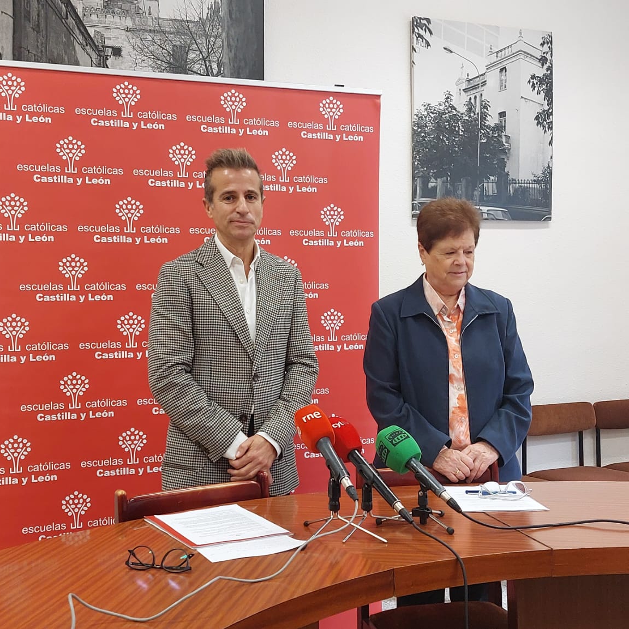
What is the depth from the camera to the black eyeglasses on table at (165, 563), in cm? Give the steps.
Edges: (127, 557), (190, 561)
Actual size across the view ≈ 12.4 cm
Size in the image = sqrt((190 - 127)^2 + (561 - 557)^2) = 63 px
Focal length ≈ 730 px
Depth = focal length * actual size / size in the image = 730 * 12.4 / 63 = 143.7 cm
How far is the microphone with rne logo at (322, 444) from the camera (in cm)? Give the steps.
Edges: (312, 404), (354, 501)
Actual size across the view ≈ 22.4 cm
Size in the image = sqrt((354 - 312)^2 + (501 - 404)^2) = 106 px
Depth = focal length * actual size / size in the image = 730 * 22.4 / 106 = 154.3 cm
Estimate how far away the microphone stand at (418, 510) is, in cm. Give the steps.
Edges: (375, 518), (453, 528)
Actual size across the view ≈ 17.7 cm
Size in the image = sqrt((453 - 375)^2 + (528 - 518)^2) = 79 px
Depth = focal length * actual size / size in the image = 730 * 17.7 / 79 = 163.6 cm
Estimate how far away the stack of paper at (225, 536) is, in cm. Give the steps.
Edges: (145, 519), (304, 541)
Actual size across the view ≈ 34.3 cm
Size in the image = sqrt((304 - 145)^2 + (541 - 519)^2) = 161 px
Depth = focal length * actual size / size in the image = 730 * 34.3 / 161 = 155.5 cm
